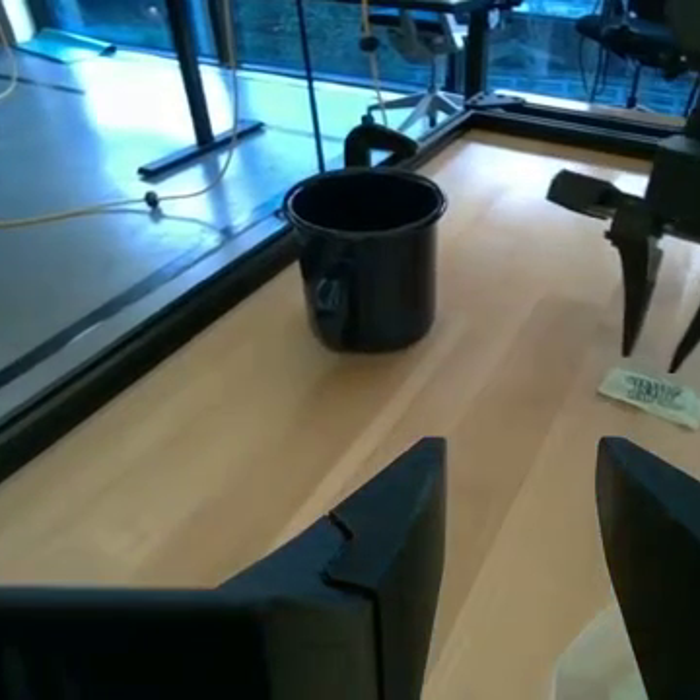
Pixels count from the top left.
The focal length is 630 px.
**Question:** If the green-and-white packet at <662, 397> must end up exactly halfway across the photo, which way does it travel, left or right?
A) left
B) right
**Answer:** A

**Question:** If the green-and-white packet at <662, 397> were pushed a little toward the right edge of the frame, would it get farther from the centre?
A) no
B) yes
**Answer:** B

